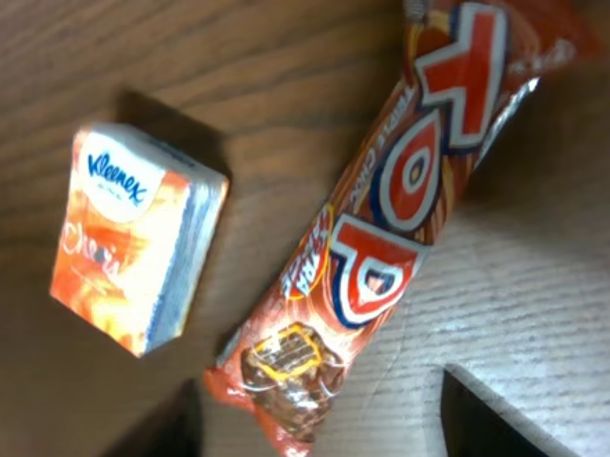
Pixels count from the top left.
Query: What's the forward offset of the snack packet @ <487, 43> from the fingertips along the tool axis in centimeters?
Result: 4.4 centimetres
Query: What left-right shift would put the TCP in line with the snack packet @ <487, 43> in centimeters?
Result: 4.2 centimetres to the right
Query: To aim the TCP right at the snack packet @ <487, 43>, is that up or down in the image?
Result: up
